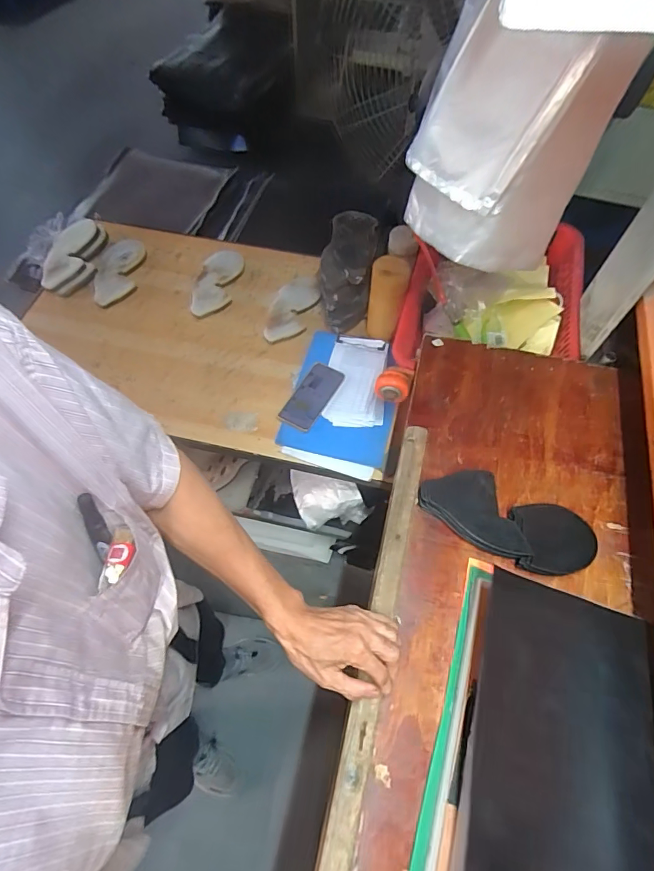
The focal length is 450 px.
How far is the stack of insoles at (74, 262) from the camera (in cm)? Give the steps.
Edges: (88, 218), (58, 295)
Physical span ~ 20.6 cm
Span in the image = sqrt((88 - 58)**2 + (295 - 218)**2) = 83 px
Distance from the camera = focal length * physical span / span in the image = 450 * 20.6 / 83 = 111.7 cm
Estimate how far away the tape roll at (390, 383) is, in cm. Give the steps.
Edges: (374, 385), (410, 385)
Physical span ~ 6.6 cm
Span in the image = 410 - 374 = 36 px
Distance from the camera = focal length * physical span / span in the image = 450 * 6.6 / 36 = 82.5 cm
